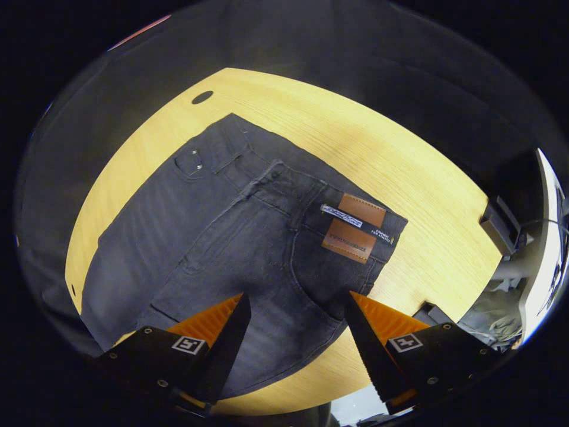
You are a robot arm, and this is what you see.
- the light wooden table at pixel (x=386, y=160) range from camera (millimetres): 187
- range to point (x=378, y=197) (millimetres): 175
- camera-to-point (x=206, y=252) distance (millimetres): 175
